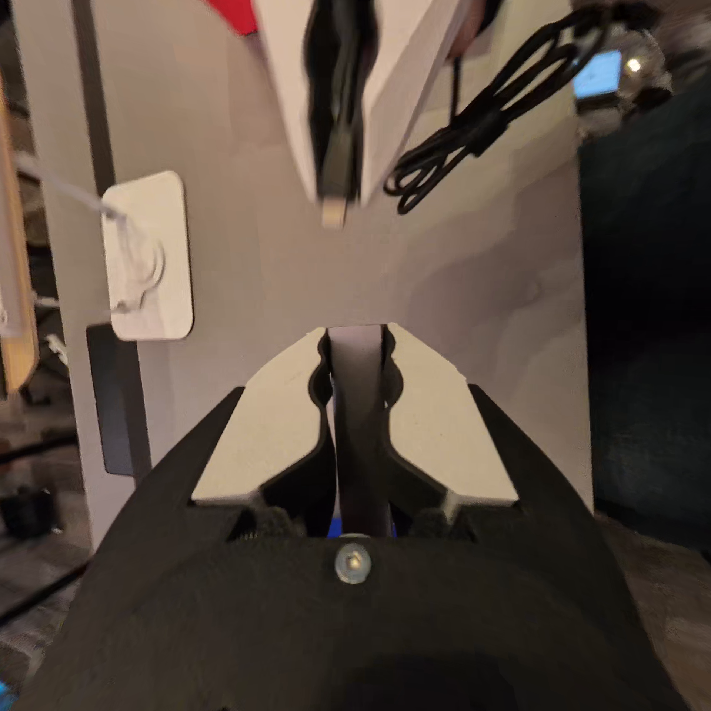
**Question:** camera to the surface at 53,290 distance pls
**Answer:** ~164.4 centimeters

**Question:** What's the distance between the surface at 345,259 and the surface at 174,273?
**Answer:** ~25.5 centimeters

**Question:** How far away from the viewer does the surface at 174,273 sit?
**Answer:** ~41.6 centimeters

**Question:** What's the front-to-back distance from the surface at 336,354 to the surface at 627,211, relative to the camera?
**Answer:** ~16.6 centimeters

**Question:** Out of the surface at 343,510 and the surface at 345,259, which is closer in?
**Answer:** the surface at 343,510

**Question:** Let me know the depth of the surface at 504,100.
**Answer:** ~14.7 centimeters

